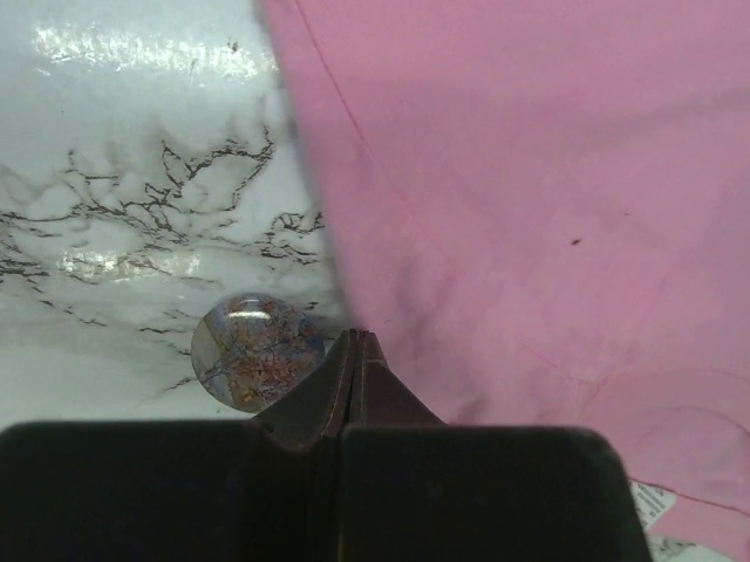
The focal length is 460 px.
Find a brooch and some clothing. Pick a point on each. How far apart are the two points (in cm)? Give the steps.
Brooch: pixel (256, 349), depth ≈ 15.1 cm
Clothing: pixel (527, 212), depth ≈ 15.3 cm
Gap across the image ≈ 10.1 cm
Depth gap = 15.3 - 15.1 = 0.2 cm
Straight-line distance = sqrt(gap across the image^2 + depth gap^2) = sqrt(10.1^2 + 0.2^2) = 10.1 cm
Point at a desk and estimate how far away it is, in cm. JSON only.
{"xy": [129, 234], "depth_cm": 13.4}
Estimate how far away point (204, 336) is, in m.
0.15
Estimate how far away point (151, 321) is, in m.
0.14
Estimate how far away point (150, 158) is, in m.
0.13
